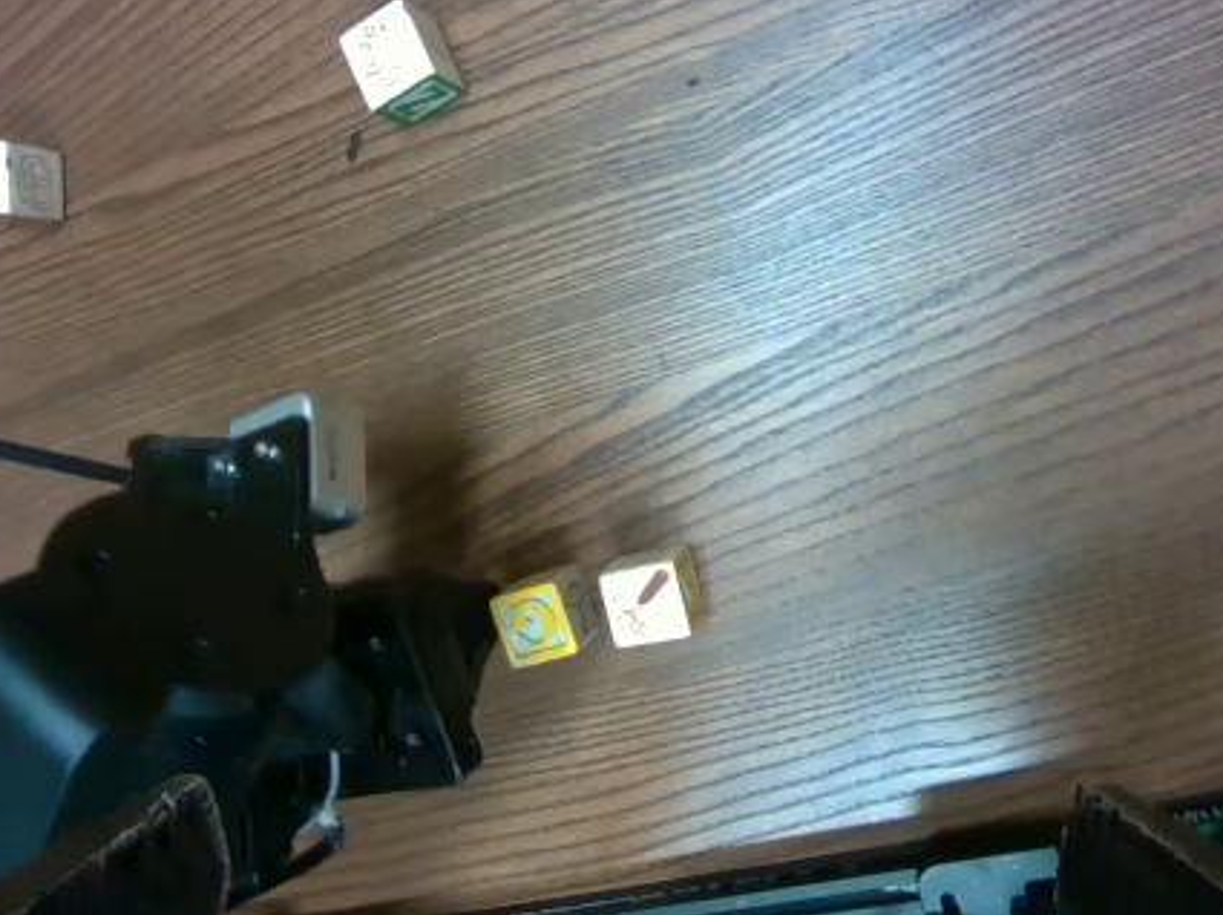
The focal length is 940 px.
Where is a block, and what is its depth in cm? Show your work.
Location: (7, 174)
Opposite edges: (5, 215), (11, 144)
Size in pixels = √((11 - 5)² + (215 - 144)²) = 71 px
True size ≈ 3.1 cm
Distance from the camera = focal length × true size / size in pixels = 940 × 3.1 / 71 = 41.0 cm
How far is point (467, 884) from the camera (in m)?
0.431
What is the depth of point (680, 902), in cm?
38.4
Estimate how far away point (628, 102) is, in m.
0.355
